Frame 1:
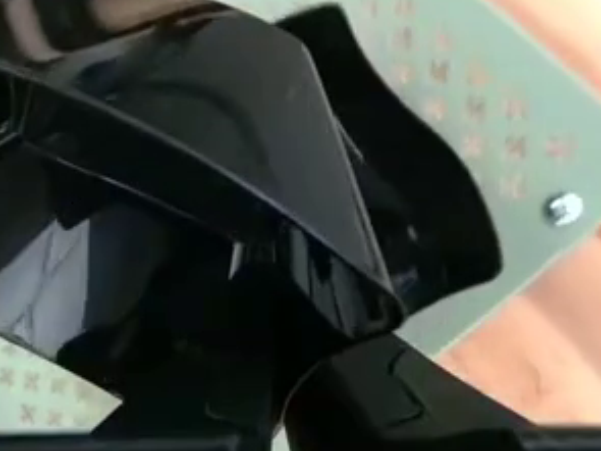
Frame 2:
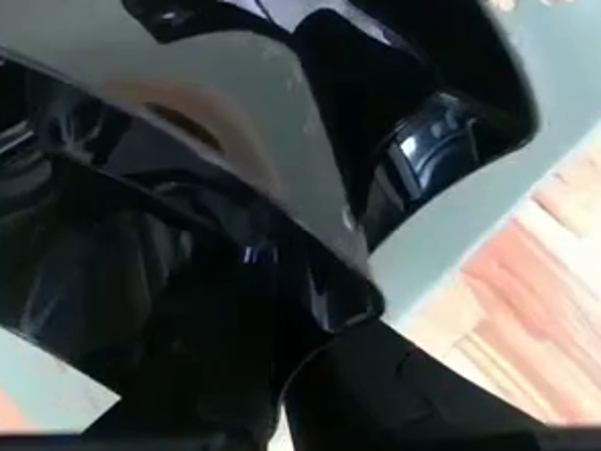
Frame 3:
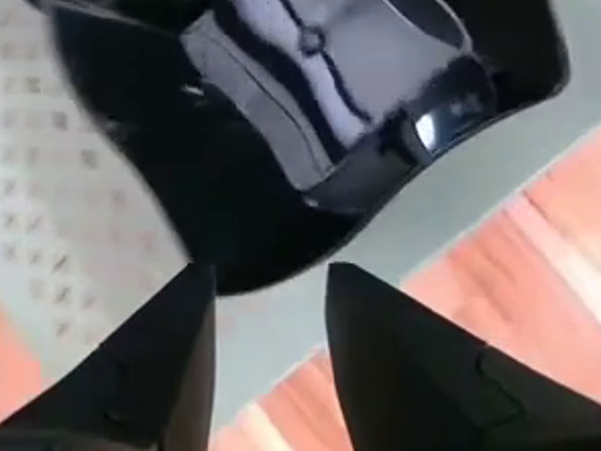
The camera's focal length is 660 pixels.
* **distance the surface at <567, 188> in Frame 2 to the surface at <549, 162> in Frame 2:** 0.153 m
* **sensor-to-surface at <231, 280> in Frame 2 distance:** 0.097 m
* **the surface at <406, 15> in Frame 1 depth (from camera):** 0.210 m
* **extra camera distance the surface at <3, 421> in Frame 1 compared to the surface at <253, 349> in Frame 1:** 0.161 m
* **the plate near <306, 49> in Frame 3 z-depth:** 0.157 m
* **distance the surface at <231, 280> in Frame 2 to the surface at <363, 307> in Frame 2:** 0.020 m
